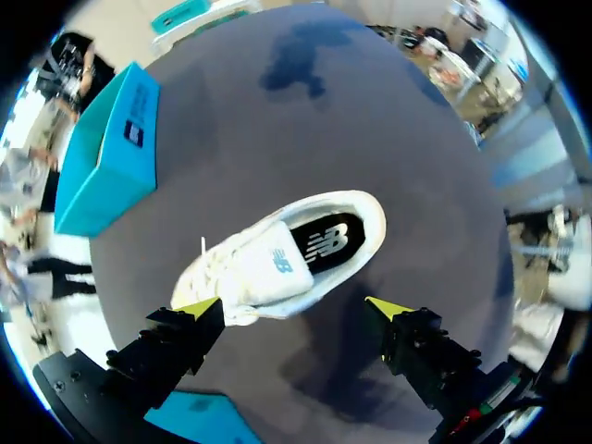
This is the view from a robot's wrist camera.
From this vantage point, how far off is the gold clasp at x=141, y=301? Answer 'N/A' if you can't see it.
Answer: N/A
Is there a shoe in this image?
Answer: Yep
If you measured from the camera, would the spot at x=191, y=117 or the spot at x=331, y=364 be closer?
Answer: The spot at x=331, y=364
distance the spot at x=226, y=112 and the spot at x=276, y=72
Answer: Approximately 138 mm
